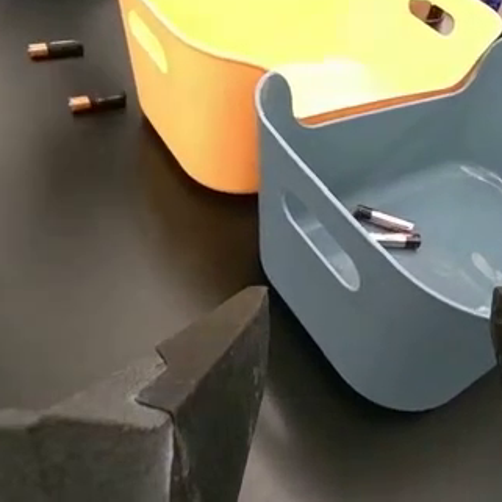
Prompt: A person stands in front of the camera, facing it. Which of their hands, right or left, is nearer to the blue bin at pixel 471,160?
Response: left

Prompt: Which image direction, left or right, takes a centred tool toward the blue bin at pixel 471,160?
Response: right

